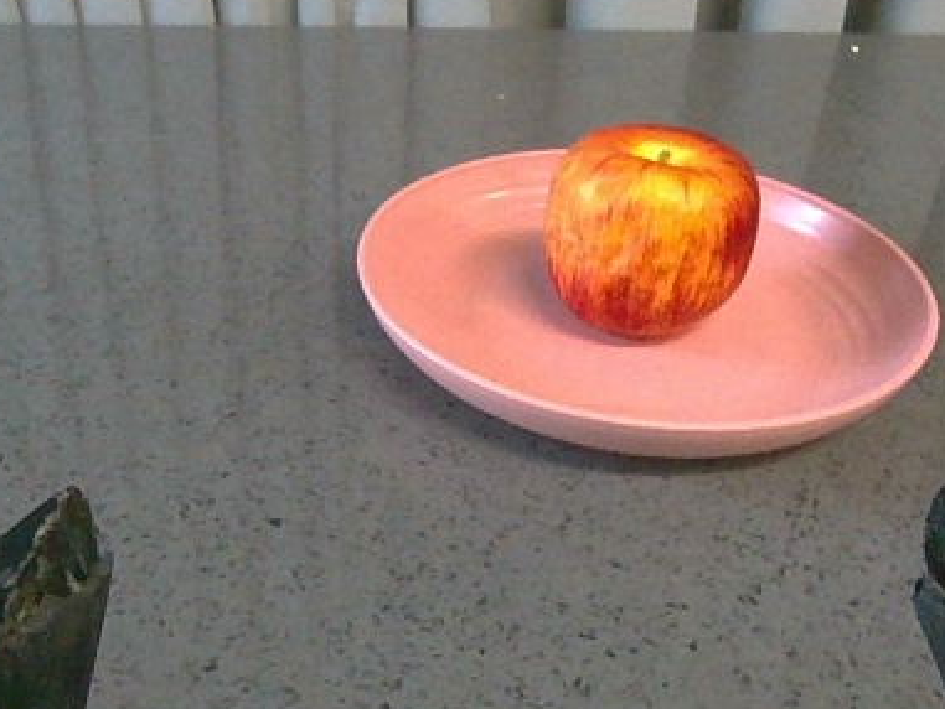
Along the viewing direction, how far away is the apple? Answer in a sentence. The distance between the camera and the apple comes out to 11.8 in.
Planning a pinch grasp on the apple: how wide is it? Answer in a sentence. The apple is roughly 2.6 in across.
what is distance of the plate to the camera
Answer in a sentence. The image puts the plate at a depth of 14.0 in.
